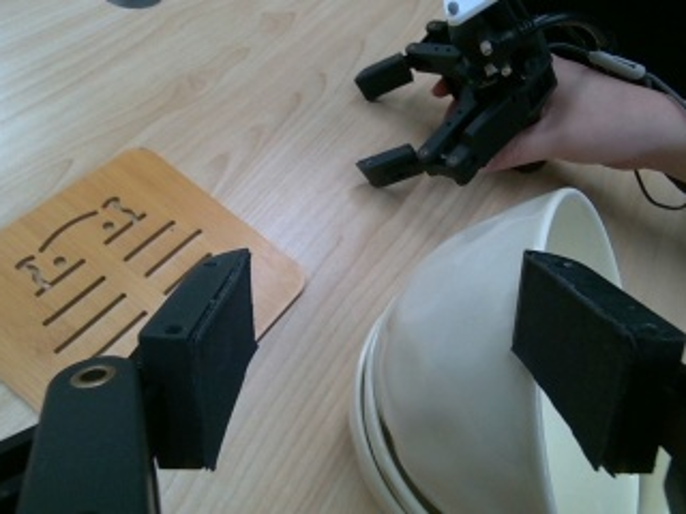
Looking at this photo, is the bowls near <491, 352> farther from the camera than the surface at <163, 431>? Answer: Yes.
Which is farther from the spot the photo was taken from, the trivet near <95, 275> or the surface at <419, 183>? Answer: surface at <419, 183>
Please give distance of the surface at <513, 140> from the trivet near <95, 275>. [centimeters] Digits only. Answer: 26.1
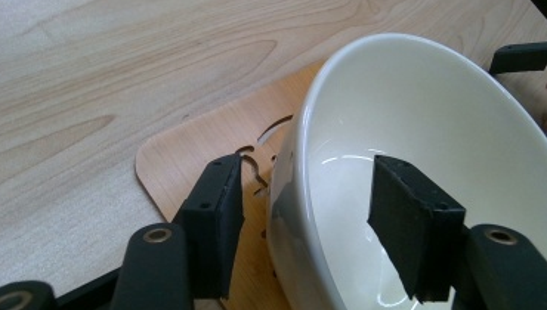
Looking at this photo, is the surface at <532, 111> farther from the camera than the surface at <117, 186>? Answer: Yes.
Which is farther from the spot the photo was taken from, the surface at <203, 143> or the surface at <123, 217>? Answer: surface at <203, 143>
Please give distance of the surface at <203, 143> from the surface at <532, 111>. [centimeters] Digits only. Answer: 30.4
